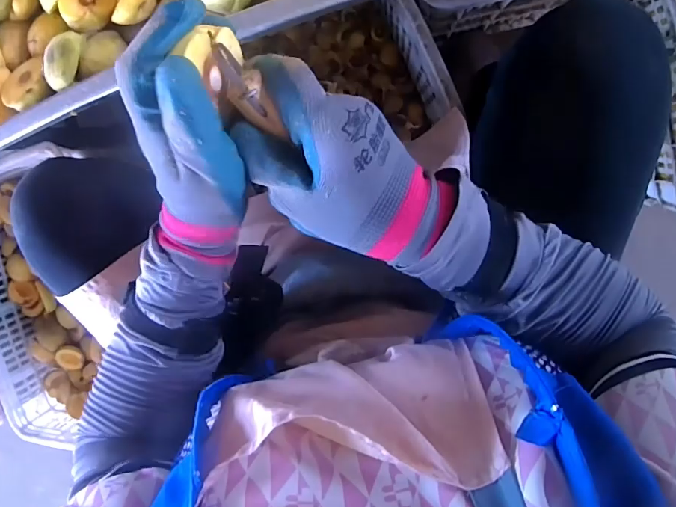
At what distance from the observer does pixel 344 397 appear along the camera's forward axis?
0.840 ft

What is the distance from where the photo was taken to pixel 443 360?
10.68 inches

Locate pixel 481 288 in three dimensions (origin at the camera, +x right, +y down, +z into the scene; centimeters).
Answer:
(8.9, 2.4, 27.6)

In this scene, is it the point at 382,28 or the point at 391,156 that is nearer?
the point at 391,156

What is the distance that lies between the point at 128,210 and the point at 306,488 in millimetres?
278

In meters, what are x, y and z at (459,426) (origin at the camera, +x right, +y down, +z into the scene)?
(0.067, 0.093, 0.228)

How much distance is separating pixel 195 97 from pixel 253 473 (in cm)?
20.1

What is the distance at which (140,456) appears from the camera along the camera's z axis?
28.8 cm

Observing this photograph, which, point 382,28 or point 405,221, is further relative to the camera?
point 382,28

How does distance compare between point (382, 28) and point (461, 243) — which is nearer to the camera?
point (461, 243)

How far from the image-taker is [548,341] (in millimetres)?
299

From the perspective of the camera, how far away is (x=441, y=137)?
47.8cm

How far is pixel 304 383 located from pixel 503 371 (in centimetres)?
12.0

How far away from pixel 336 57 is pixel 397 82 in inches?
4.32

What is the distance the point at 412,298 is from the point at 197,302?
169 millimetres

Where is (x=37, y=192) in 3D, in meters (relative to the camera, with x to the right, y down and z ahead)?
(-0.267, -0.048, 0.346)

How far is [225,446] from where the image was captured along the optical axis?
23.5 cm

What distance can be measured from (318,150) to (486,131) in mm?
219

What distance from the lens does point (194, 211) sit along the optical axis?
0.847 ft

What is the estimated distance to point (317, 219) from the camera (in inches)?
9.89

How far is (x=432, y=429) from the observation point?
23.3 cm
